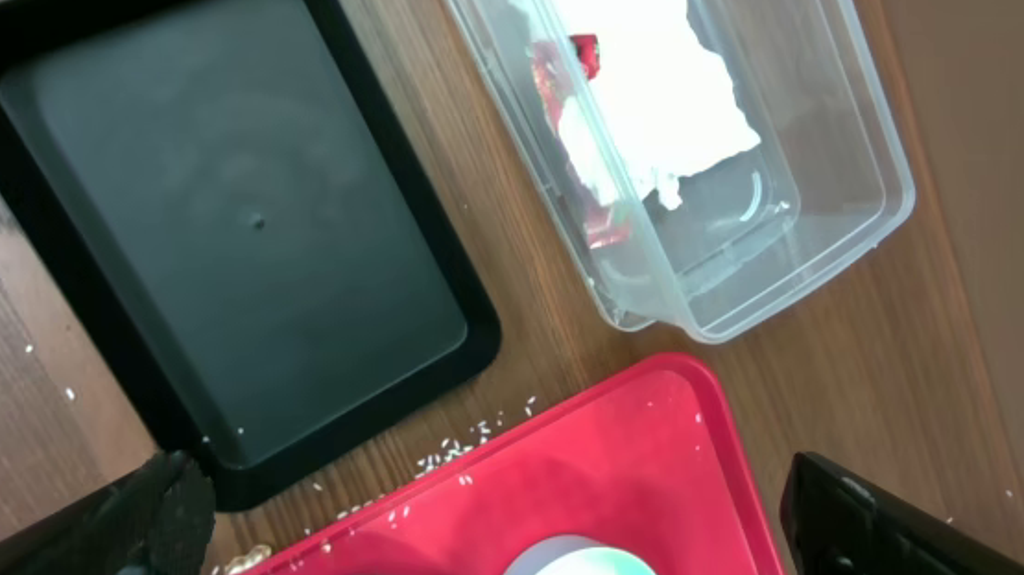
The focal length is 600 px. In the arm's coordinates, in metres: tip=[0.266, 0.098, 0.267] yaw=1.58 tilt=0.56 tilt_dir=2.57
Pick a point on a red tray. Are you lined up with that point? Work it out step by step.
Red tray: pixel (620, 470)
Where the gripper would land: (345, 329)
Gap right in the picture ≈ 0.189 m
Gap up in the picture ≈ -0.104 m
Picture right, in the arm's axes = (cos(yaw), sin(yaw)) = (cos(1.58), sin(1.58)) = (-0.009, 1.000)
Picture up, in the arm's axes = (-sin(yaw), cos(yaw)) = (-1.000, -0.009)
Move = gap right * picture right + gap up * picture up = 0.189 * (-0.009, 1.000) + (-0.104) * (-1.000, -0.009) = (0.102, 0.190) m
Target = tip + move = (0.266, 0.098) + (0.102, 0.190) = (0.368, 0.288) m
Length of the move = sqrt(0.102^2 + 0.190^2) = 0.216 m
Lined up (within 0.02 m)? 0.216 >= 0.02, so no
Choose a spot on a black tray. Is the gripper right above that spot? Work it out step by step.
Black tray: pixel (161, 96)
Where the gripper would land: (345, 329)
Gap right in the picture ≈ -0.101 m
Gap up in the picture ≈ 0.131 m
Picture right, in the arm's axes = (cos(yaw), sin(yaw)) = (cos(1.58), sin(1.58)) = (-0.009, 1.000)
Picture up, in the arm's axes = (-sin(yaw), cos(yaw)) = (-1.000, -0.009)
Move = gap right * picture right + gap up * picture up = -0.101 * (-0.009, 1.000) + 0.131 * (-1.000, -0.009) = (-0.130, -0.102) m
Target = tip + move = (0.266, 0.098) + (-0.130, -0.102) = (0.136, -0.004) m
Length of the move = sqrt((-0.130)^2 + (-0.102)^2) = 0.165 m
Lined up (within 0.02 m)? 0.165 >= 0.02, so no
